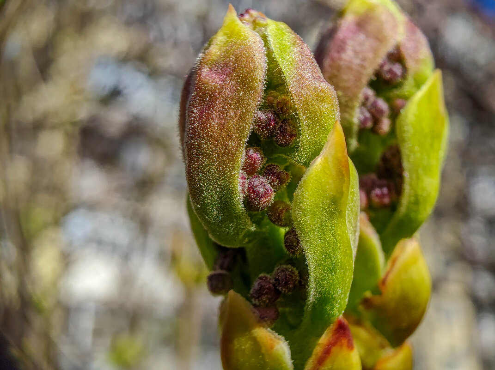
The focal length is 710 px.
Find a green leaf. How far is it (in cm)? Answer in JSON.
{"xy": [222, 126], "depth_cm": 4.0}
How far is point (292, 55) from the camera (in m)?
0.04
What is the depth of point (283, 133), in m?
0.04
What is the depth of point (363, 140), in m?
0.05
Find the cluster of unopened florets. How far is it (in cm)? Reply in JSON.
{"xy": [375, 104], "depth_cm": 4.8}
